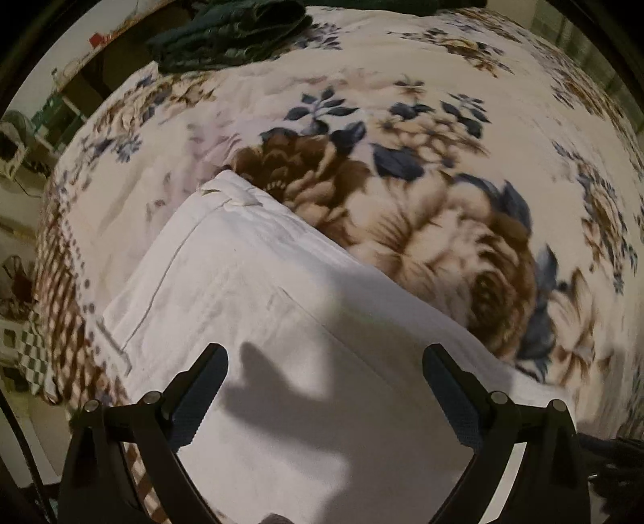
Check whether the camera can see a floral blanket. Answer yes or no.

yes

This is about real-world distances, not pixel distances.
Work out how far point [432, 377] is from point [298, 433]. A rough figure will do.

roughly 7 centimetres

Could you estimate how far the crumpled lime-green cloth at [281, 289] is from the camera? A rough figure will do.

I'd need a view that shows the crumpled lime-green cloth, and this one doesn't.

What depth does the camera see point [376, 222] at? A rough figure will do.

16 centimetres or so.

